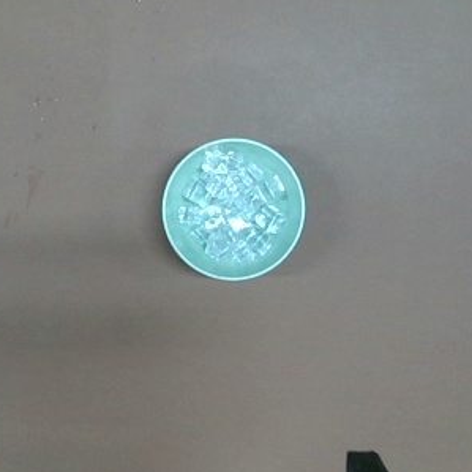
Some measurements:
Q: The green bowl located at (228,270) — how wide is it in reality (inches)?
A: 5
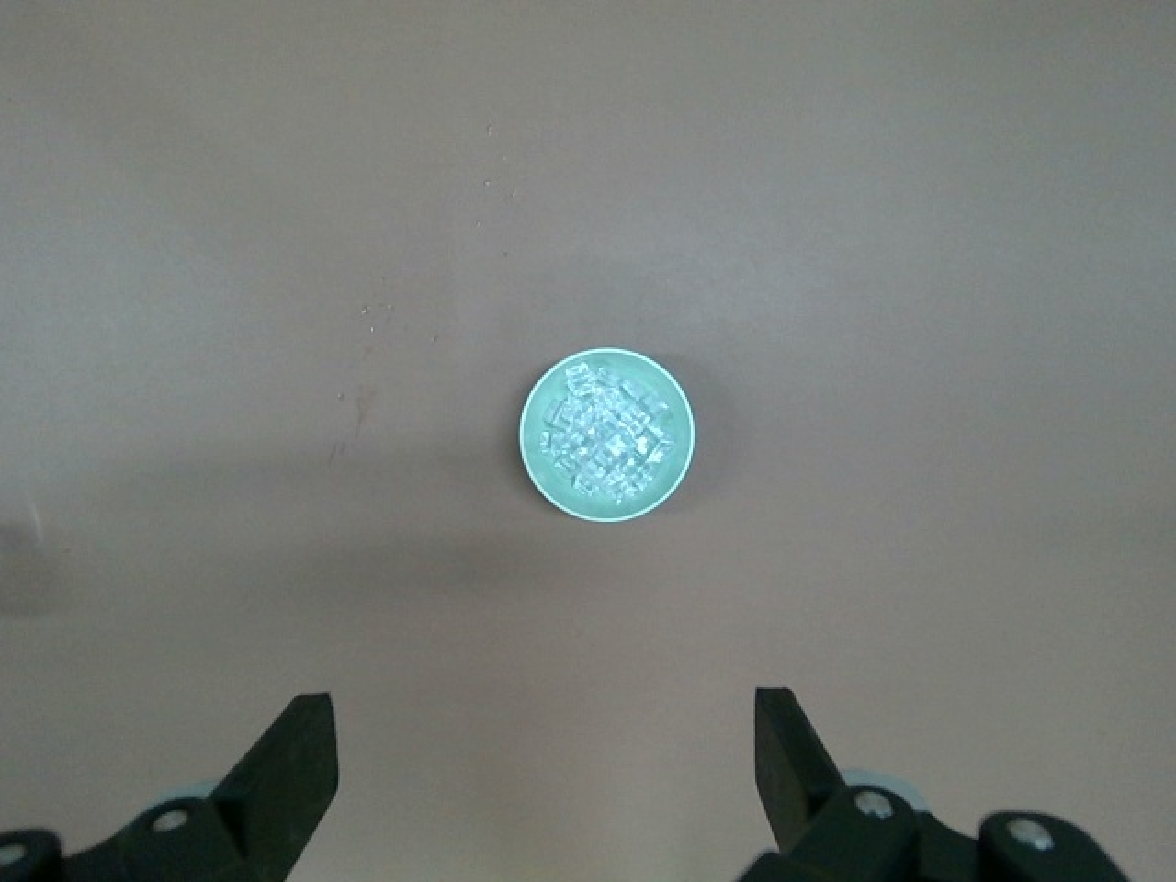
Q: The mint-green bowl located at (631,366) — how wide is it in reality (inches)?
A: 5
